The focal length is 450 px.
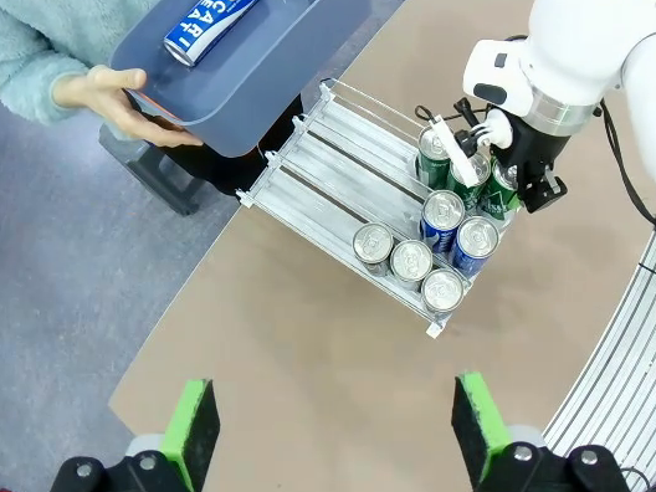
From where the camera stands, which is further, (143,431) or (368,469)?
(143,431)

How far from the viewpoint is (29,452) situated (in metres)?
1.629

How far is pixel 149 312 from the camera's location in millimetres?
1694

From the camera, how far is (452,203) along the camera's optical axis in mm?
525

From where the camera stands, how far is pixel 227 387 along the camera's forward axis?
0.671 m

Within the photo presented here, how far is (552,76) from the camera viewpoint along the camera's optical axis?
0.321m

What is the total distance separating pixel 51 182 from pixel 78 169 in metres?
0.190

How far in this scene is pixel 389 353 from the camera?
0.640 meters

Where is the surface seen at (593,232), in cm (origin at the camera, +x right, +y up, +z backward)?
(41.6, 2.1, -61.7)

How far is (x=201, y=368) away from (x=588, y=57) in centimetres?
66.5

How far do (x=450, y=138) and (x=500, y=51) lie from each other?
0.101m

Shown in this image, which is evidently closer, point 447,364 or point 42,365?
point 447,364

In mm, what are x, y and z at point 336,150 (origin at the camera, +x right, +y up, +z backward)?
(13, 155, -717)

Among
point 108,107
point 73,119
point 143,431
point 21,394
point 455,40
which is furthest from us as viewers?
point 73,119

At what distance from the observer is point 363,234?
557 mm

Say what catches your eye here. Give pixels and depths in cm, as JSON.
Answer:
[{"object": "dispenser lanes", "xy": [323, 162], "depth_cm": 71.6}, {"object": "bin", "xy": [298, 62], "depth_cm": 46.9}]

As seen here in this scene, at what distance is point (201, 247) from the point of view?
1716mm

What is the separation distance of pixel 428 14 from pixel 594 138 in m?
0.381
